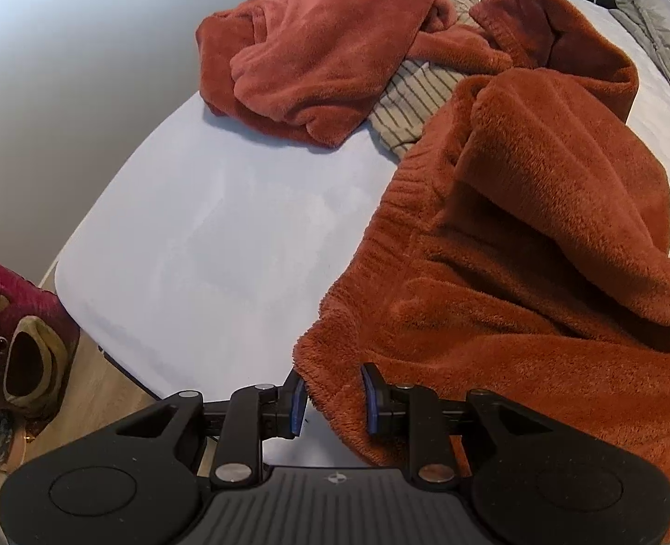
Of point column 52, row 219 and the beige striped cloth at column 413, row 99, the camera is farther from point column 52, row 219.
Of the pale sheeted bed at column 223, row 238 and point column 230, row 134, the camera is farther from point column 230, row 134.
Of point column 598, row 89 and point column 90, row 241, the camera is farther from point column 90, row 241.
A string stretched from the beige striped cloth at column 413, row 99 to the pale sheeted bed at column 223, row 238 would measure 22 cm.
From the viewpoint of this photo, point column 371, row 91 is 30 cm away.
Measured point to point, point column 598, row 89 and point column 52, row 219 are 139 cm apart.
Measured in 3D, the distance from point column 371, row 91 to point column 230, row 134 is 17 cm.
